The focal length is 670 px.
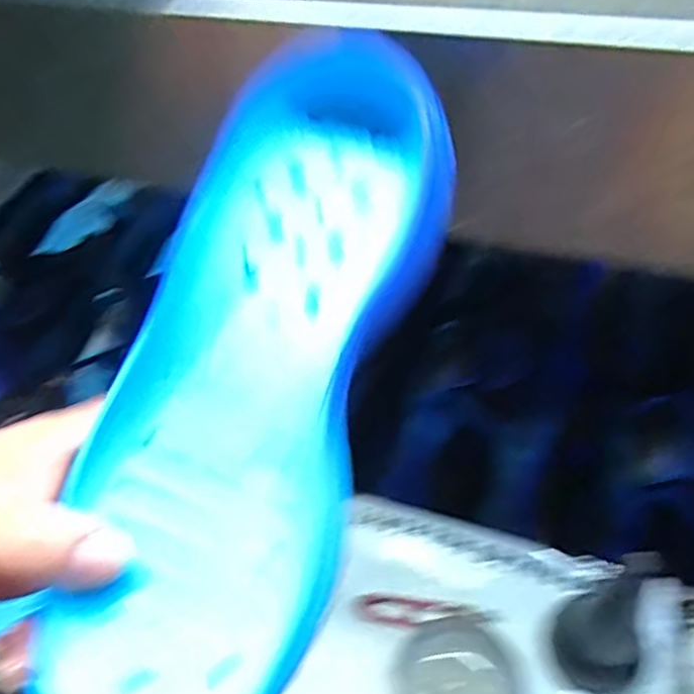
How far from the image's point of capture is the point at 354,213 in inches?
8.73

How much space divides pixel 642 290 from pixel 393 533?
38.7 cm

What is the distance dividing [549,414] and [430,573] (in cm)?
24.6

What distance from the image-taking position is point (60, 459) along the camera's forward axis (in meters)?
0.22

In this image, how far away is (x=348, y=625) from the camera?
509 millimetres

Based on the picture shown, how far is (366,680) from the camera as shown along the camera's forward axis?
1.609 ft

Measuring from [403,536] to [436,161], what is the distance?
15.84 inches

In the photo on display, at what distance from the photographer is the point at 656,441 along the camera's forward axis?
2.004 ft

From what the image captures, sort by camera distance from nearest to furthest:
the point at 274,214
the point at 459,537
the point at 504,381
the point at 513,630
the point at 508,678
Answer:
the point at 274,214, the point at 508,678, the point at 513,630, the point at 459,537, the point at 504,381

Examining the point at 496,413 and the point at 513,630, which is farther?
the point at 496,413

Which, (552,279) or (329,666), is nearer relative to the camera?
(329,666)

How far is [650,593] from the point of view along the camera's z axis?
512 millimetres

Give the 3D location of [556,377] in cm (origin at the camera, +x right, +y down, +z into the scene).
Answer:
(21.3, 3.1, 70.8)

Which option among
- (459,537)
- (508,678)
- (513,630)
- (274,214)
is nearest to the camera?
(274,214)

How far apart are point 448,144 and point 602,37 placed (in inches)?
2.52

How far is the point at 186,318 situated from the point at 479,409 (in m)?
0.51

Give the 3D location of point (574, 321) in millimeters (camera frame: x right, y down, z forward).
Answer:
(238, -26, 732)

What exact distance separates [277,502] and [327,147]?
11.7 cm

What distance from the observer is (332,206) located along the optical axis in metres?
0.22

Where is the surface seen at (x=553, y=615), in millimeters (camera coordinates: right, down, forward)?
(151, 198, 503)

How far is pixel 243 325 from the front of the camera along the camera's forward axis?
22.1cm

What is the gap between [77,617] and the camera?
20.5 cm
